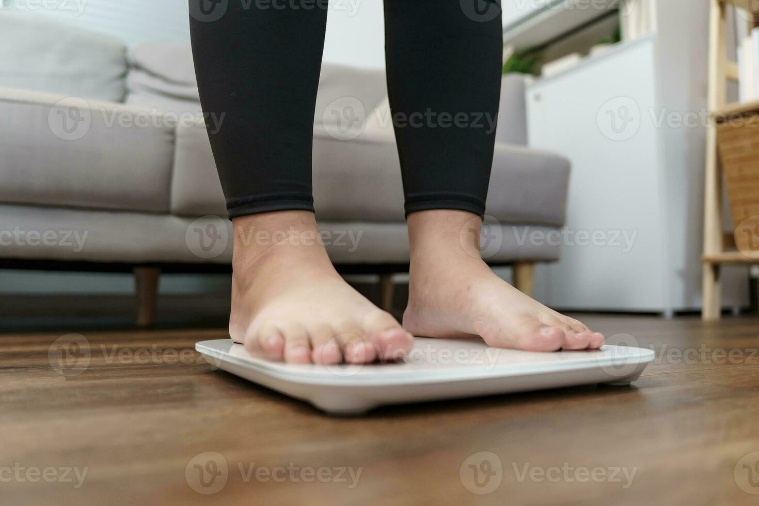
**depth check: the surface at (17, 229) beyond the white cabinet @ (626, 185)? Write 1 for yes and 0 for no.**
0

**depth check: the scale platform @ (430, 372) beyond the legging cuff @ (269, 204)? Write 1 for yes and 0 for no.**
0

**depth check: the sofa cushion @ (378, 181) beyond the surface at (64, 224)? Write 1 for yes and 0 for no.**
1

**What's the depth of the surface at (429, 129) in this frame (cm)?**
89.6 cm.

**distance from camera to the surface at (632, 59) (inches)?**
81.8 in.

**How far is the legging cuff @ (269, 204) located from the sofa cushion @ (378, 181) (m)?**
0.788 m.

